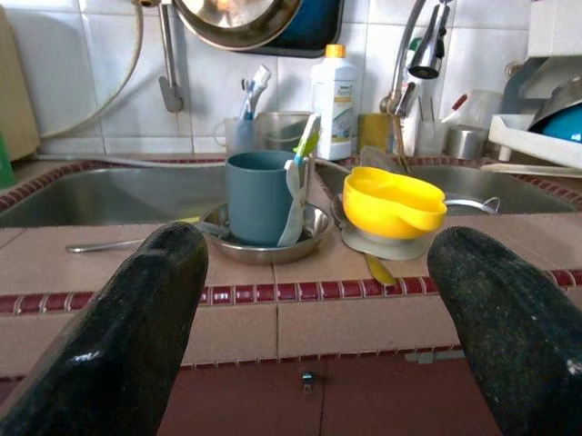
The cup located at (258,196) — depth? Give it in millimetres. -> 341mm.
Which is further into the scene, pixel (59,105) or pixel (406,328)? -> Pixel (59,105).
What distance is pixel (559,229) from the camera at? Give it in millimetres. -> 458mm.
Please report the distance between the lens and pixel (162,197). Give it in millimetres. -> 755mm.
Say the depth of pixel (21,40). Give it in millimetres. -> 697mm.
